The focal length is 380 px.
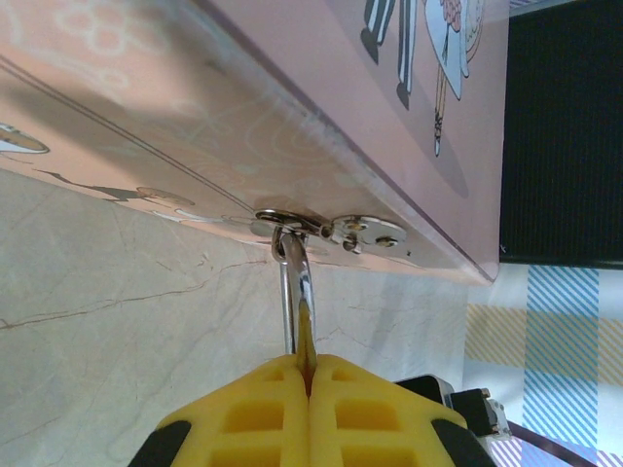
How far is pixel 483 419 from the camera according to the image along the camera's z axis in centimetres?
19.7

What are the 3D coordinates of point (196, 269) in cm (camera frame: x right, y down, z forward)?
(-3.9, 1.2, 13.7)

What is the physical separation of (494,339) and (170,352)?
0.591 meters

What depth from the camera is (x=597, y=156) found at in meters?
0.408

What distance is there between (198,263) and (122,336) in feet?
0.116

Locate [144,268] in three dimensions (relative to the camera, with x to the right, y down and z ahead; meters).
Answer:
(-0.051, 0.010, 0.120)

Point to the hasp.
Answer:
[331, 226]

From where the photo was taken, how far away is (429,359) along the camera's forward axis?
0.402 meters

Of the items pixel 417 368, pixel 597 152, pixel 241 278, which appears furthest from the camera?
pixel 597 152

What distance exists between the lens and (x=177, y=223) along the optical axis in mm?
130

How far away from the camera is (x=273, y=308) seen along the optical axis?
0.176m

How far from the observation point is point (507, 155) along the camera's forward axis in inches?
18.04

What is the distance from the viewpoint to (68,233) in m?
0.101

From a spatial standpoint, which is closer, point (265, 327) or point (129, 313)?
point (129, 313)

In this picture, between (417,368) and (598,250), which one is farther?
(598,250)

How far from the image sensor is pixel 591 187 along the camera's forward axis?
1.349ft

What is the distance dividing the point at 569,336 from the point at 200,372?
591 millimetres
